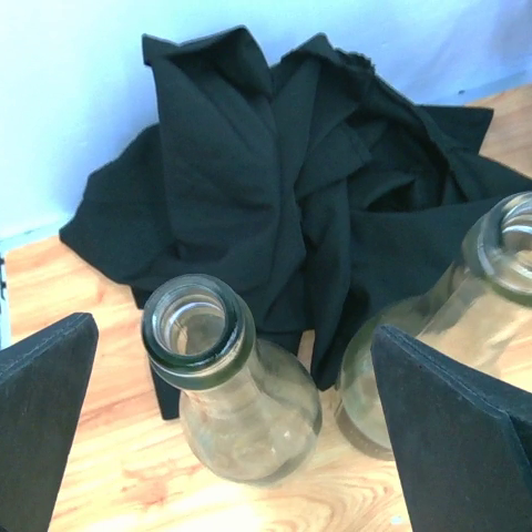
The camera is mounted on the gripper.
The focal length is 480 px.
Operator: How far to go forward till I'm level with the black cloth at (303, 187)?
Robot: 229 mm
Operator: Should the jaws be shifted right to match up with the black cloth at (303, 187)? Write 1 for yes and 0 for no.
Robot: 1
